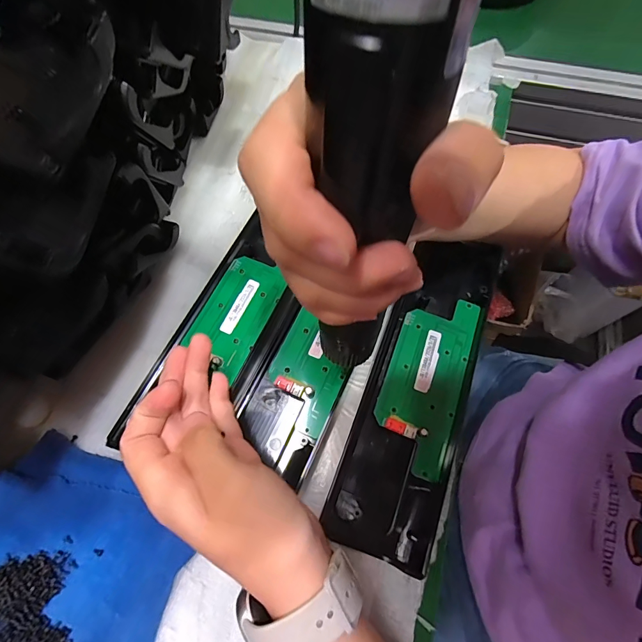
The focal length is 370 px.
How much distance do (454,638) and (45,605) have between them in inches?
14.38

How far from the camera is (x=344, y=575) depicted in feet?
0.578

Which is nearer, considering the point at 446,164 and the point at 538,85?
the point at 446,164

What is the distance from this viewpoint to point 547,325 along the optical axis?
1.055 meters

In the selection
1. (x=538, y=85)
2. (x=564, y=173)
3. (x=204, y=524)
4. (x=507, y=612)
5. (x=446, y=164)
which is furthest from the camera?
(x=538, y=85)

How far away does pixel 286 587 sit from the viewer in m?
0.164

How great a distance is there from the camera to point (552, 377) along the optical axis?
1.299ft

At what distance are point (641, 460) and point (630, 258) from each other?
14.3cm

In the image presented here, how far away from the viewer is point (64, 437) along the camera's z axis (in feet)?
0.877

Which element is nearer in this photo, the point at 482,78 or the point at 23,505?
the point at 23,505

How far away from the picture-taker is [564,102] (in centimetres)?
42.2

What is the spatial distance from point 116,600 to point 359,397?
19.7cm

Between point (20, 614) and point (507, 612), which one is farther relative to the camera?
point (507, 612)

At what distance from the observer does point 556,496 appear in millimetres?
265

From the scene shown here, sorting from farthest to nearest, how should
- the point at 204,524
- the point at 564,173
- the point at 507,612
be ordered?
the point at 507,612 → the point at 564,173 → the point at 204,524

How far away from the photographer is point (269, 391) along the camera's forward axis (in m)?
0.278

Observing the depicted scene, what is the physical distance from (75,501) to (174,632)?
10.3 cm

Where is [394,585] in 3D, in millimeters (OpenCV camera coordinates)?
(47, 170, 239)

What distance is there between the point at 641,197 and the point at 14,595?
0.466 metres

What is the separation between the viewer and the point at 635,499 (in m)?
0.221

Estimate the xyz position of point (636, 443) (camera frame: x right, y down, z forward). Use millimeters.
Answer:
(190, 74, 225)

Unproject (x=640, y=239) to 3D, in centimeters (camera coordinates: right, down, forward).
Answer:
(21.4, -5.5, 25.0)

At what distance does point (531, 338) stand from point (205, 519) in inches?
42.79
